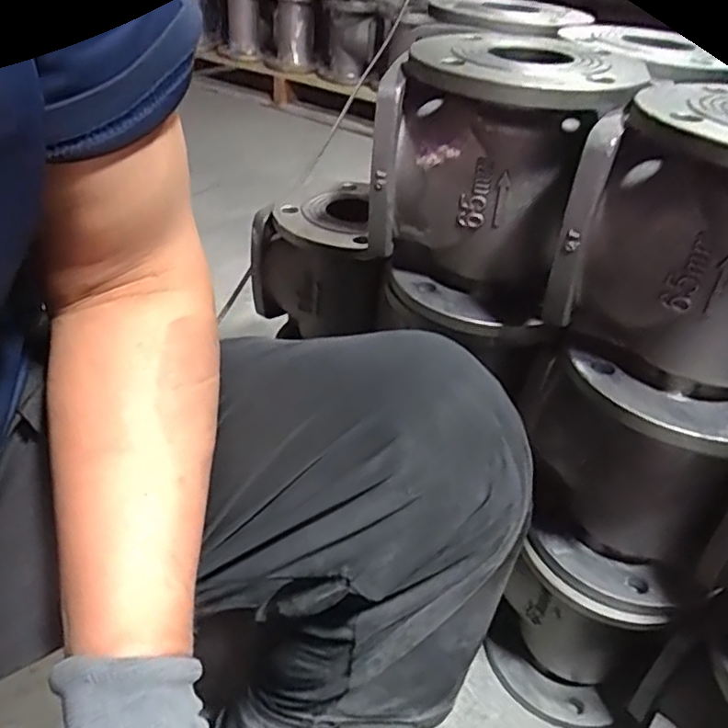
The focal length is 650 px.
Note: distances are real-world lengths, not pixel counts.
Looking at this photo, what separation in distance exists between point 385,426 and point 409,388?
0.021m

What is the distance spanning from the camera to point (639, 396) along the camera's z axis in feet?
1.434

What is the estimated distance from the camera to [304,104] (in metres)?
2.174

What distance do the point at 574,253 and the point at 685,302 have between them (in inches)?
3.08

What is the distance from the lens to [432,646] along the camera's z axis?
0.434 meters

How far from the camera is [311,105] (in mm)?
2163

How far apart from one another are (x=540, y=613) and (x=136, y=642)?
48.5 cm

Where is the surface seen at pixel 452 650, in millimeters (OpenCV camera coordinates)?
(60, 192, 436)

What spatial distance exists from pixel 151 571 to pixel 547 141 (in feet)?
1.254

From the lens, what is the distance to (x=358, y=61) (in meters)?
2.022

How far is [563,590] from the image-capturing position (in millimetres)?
573

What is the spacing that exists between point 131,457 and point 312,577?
0.115m

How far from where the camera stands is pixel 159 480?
0.982 feet

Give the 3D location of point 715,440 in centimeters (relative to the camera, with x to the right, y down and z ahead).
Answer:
(22.1, 4.8, 40.8)

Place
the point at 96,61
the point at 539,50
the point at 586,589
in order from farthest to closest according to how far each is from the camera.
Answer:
the point at 586,589, the point at 539,50, the point at 96,61

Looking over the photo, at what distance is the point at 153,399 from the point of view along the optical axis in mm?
310

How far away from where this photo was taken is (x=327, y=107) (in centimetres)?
212.3

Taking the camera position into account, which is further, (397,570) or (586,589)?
(586,589)

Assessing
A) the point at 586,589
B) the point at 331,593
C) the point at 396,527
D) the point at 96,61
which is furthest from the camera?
the point at 586,589

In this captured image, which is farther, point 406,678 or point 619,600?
point 619,600

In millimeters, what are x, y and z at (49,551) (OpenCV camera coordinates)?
(-177, 106, 364)

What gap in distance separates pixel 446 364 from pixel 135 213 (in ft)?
0.538
